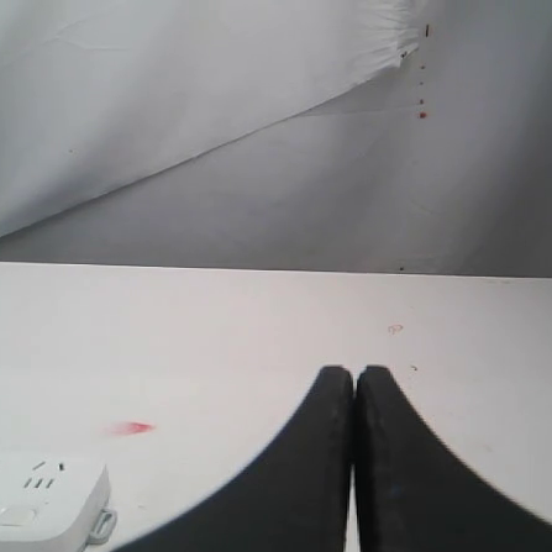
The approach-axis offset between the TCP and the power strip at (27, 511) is 0.170 metres.
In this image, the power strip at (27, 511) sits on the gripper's left.
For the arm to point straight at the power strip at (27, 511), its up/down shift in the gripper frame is 0.167 metres down.
